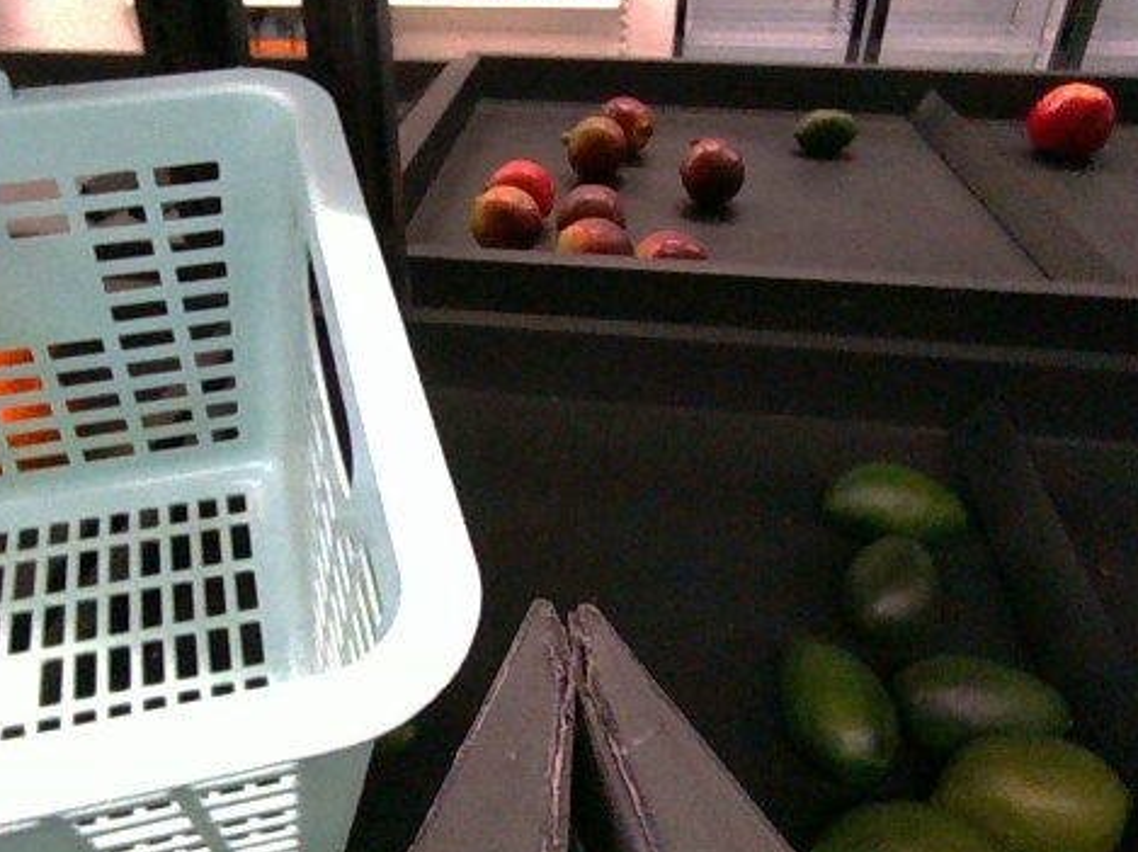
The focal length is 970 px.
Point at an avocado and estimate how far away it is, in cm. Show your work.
Position in the image: (954, 700)
Endpoints: (899, 710), (1050, 687)
Apparent size = √((1050 − 899)² + (710 − 687)²) = 153 px
Physical size ≈ 8.4 cm
Distance from the camera = focal length × physical size / apparent size = 970 × 8.4 / 153 = 53.3 cm
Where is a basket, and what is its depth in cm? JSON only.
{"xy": [86, 532], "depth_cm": 46.1}
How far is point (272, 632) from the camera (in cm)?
41.7
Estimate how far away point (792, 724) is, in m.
0.54
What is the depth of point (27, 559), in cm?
44.4
